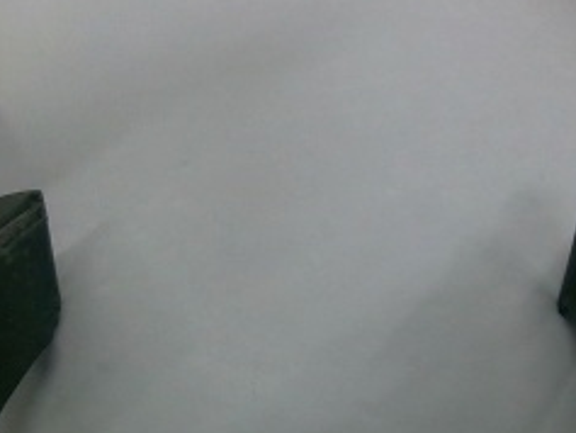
Q: So which is further, the spot at pixel <6, 380> or the spot at pixel <453, 273>?
A: The spot at pixel <453, 273>
Q: What is the distance between the camera and the spot at pixel <329, 54>?
A: 12.2 cm
Q: From the camera, how far is the spot at pixel <494, 205>?
A: 10.8 cm
Q: Please report the distance between the lens and the spot at pixel <356, 370>.
A: 9.3 cm
Q: What's the range from the camera to the spot at pixel <358, 171>?
A: 11.0 cm
Q: What depth would a depth sensor at the camera report for the spot at pixel <535, 368>?
A: 9.5 cm
Q: What's the distance between the spot at pixel <329, 54> and the spot at pixel <494, 205>?
A: 5.0 cm
